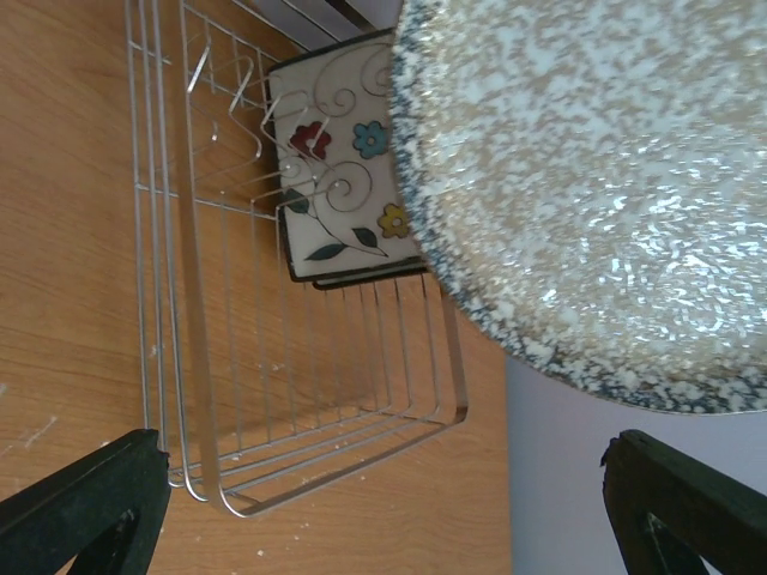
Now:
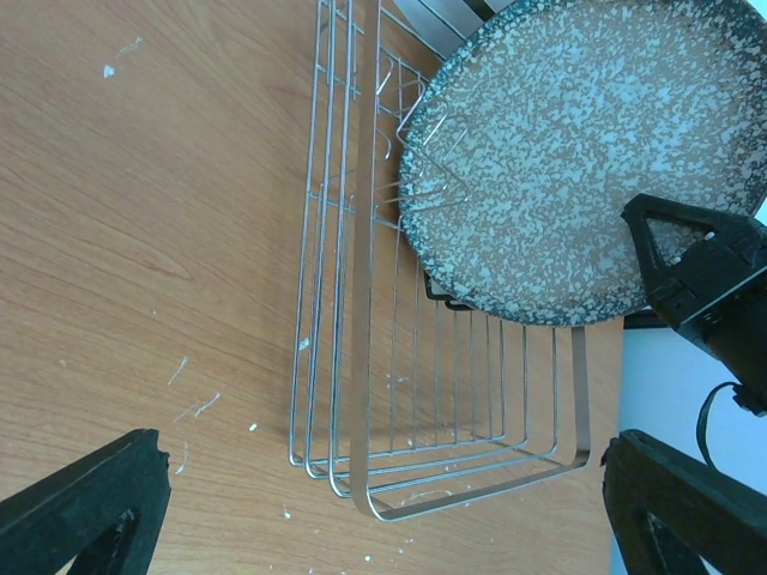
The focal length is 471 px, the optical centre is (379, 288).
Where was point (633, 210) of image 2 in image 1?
moved
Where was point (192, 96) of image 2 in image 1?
out of view
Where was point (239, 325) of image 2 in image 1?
[72, 338]
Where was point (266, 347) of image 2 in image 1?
[111, 357]
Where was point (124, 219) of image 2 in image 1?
out of view
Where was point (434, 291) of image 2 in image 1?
[298, 273]
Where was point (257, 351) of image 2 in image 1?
[99, 363]
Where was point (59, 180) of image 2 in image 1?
out of view
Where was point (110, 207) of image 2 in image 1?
out of view
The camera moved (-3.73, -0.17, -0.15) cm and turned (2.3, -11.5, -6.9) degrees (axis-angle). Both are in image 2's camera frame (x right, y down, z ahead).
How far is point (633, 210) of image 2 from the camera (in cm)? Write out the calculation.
Same point in image 1: it moved, so can't triangulate
Estimated depth ≈ 31.4 cm
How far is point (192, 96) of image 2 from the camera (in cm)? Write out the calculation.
Same point in image 1: out of view, so can't triangulate
Estimated depth ≈ 31.7 cm
